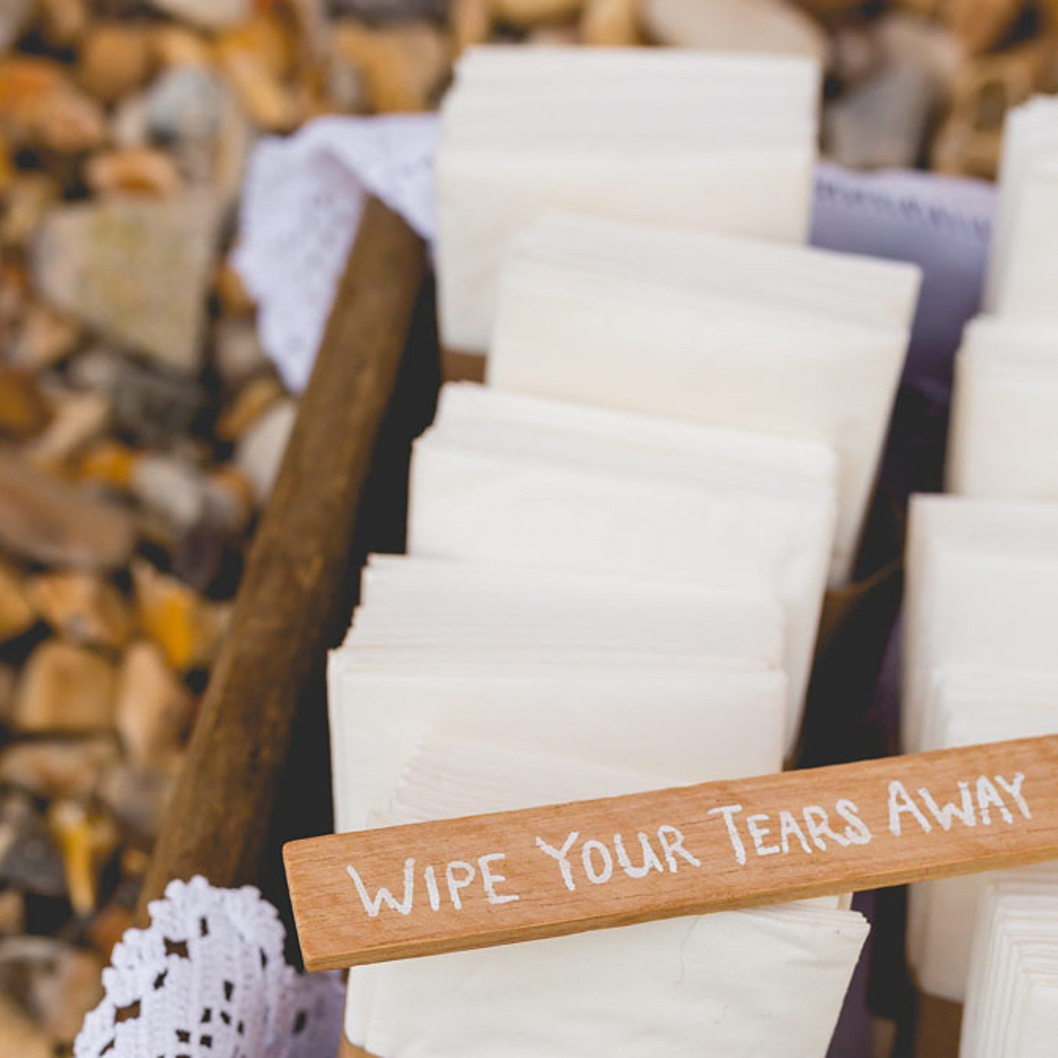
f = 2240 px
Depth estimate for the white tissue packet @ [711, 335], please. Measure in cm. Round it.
28
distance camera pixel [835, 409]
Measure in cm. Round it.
29
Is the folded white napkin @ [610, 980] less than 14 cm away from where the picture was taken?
no
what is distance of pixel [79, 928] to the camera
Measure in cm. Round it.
39
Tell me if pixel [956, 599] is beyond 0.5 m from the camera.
no
